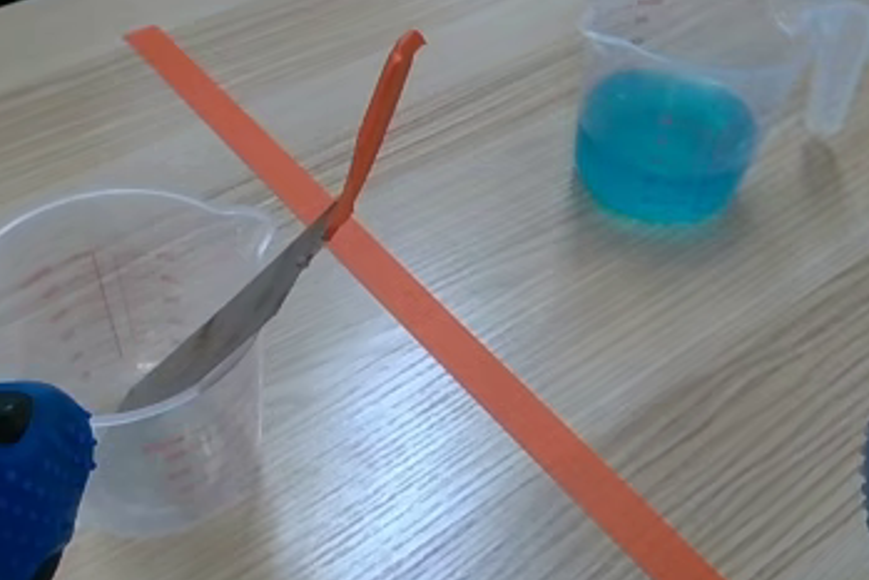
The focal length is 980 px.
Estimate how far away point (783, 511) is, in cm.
34.8
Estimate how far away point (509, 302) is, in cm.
40.5
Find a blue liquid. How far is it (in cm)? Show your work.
Position in the image: (668, 145)
Edge pixels: (579, 132), (747, 165)
Span in pixels = sqrt((747 - 579)^2 + (165 - 132)^2) = 171 px
True span ≈ 7.2 cm
Depth = focal length * true span / span in pixels = 980 * 7.2 / 171 = 41.3 cm
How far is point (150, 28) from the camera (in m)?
0.518
